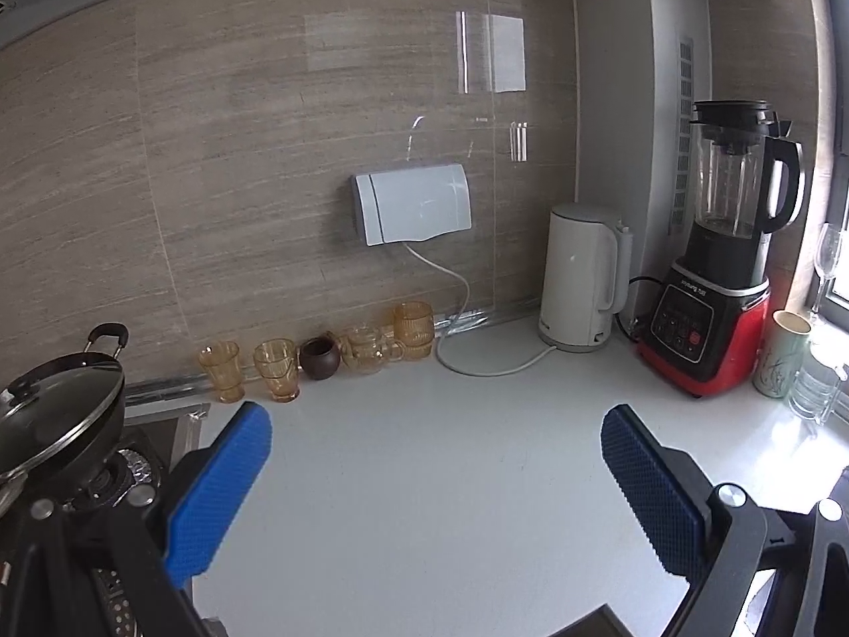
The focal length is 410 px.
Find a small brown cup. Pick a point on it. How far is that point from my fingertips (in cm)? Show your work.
Where the fingertips would meet: pixel (435, 407), depth ≈ 13.1 cm
Small brown cup: pixel (319, 357), depth ≈ 66.0 cm
Ahead = object depth − fingertip depth = 66.0 − 13.1 = 52.9 cm
Right of the fingertips ≈ -19.4 cm
Down from the fingertips ≈ 6.1 cm
Distance = √(ahead² + right² + down²) = √(52.9² + (-19.4)² + 6.1²) = 56.7 cm
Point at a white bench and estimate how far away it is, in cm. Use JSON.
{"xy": [415, 505], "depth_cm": 44.8}
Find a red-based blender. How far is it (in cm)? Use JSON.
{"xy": [719, 280], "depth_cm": 53.1}
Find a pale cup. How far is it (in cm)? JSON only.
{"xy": [780, 351], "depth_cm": 50.0}
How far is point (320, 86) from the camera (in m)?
0.552
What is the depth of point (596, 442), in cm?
52.1
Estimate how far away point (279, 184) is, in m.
0.591
